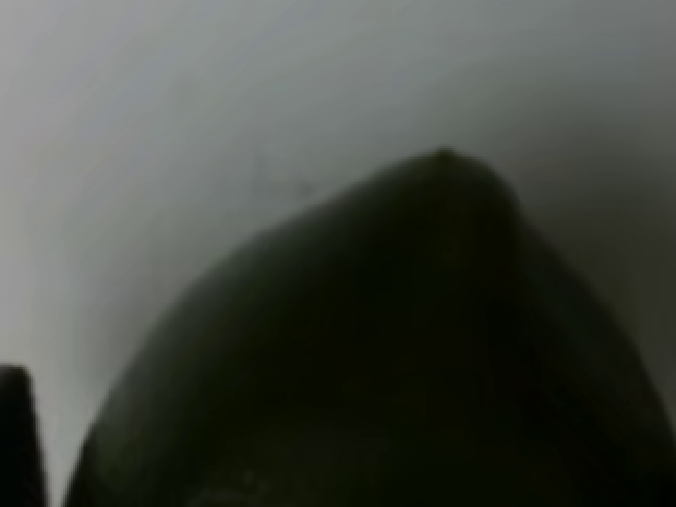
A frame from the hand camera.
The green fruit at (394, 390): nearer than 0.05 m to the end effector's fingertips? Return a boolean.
True
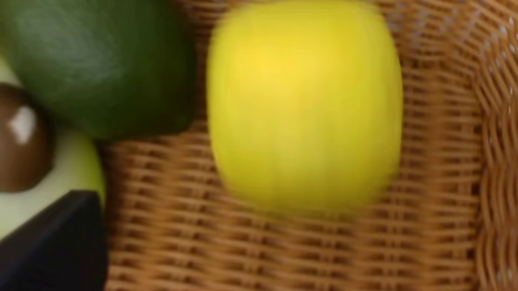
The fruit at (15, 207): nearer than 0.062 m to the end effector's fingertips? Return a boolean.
False
